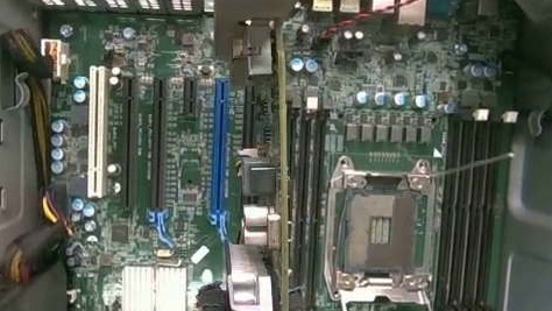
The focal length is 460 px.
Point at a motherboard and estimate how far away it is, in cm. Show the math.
Pixel: (396, 103)
Edge pixels: (52, 166), (506, 181)
Size in pixels = √((506 − 52)² + (181 − 166)²) = 454 px
True size ≈ 31.8 cm
Distance = focal length × true size / size in pixels = 460 × 31.8 / 454 = 32.2 cm
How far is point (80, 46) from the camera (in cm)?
31.1
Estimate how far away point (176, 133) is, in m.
0.32
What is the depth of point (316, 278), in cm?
32.3
